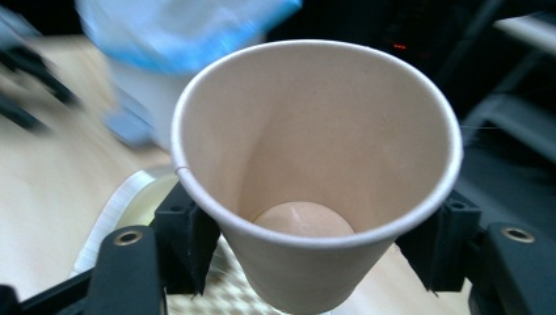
pixel (243, 131) compared to pixel (169, 253), nearer: pixel (169, 253)
distance camera to pixel (226, 260) (centimeters): 20.4
distant one of pixel (484, 285), pixel (125, 189): pixel (125, 189)
pixel (417, 142) range from camera (centimeters): 8.1
pixel (165, 177) depth estimate (centimeters): 21.5
